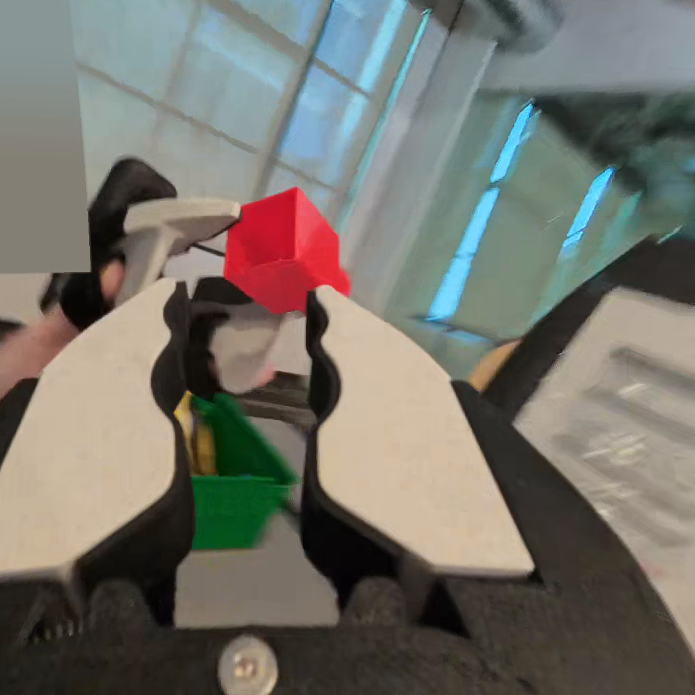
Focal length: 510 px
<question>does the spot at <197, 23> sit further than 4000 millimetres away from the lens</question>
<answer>no</answer>
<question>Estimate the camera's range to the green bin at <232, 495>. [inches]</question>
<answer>21.0 inches</answer>
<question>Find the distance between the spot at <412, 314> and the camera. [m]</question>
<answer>4.686 metres</answer>
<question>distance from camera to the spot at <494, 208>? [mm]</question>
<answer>4821 millimetres</answer>
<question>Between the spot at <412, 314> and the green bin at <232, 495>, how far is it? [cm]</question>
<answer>422.7 centimetres</answer>
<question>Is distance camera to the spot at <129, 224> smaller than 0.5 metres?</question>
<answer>yes</answer>
